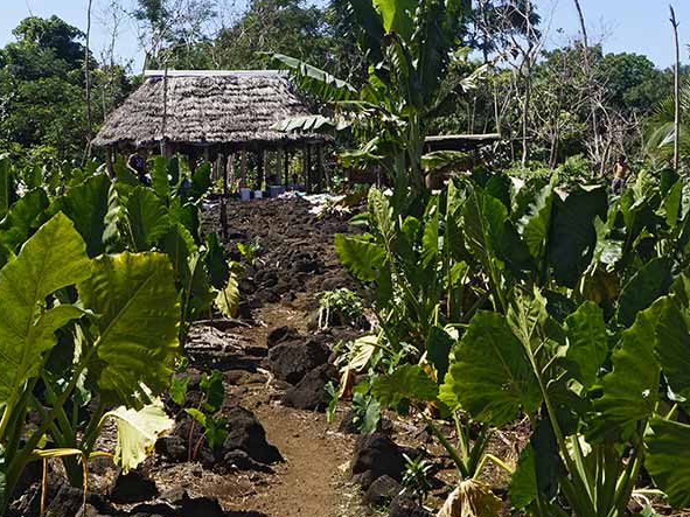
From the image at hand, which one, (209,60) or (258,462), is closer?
(258,462)

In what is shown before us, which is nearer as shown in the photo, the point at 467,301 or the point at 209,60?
the point at 467,301

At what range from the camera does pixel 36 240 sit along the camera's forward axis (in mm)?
2306

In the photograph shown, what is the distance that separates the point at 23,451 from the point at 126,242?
1889mm

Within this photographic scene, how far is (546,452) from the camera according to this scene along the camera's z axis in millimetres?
2801

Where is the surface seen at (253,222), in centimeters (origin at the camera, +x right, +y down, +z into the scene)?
(-161, -65, 1901)

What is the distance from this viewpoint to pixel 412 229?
5.67 metres

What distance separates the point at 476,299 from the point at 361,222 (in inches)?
41.5

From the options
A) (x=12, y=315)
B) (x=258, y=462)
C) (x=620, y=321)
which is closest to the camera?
(x=12, y=315)

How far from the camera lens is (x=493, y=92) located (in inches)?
1252

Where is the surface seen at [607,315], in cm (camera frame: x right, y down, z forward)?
(127, 28, 514)

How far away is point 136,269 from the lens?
2.60 m

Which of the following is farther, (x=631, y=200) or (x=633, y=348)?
(x=631, y=200)

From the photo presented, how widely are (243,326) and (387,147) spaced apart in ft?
7.94

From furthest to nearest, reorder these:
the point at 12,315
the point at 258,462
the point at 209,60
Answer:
the point at 209,60
the point at 258,462
the point at 12,315

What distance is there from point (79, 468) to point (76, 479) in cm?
11

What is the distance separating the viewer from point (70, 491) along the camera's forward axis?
375cm

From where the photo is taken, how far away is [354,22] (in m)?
10.9

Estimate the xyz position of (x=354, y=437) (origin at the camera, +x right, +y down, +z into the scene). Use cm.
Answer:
(5, 92, 554)

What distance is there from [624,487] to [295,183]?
3098cm

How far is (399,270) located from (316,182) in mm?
25394

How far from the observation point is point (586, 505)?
3.06 meters

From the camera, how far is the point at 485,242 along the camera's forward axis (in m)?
4.21
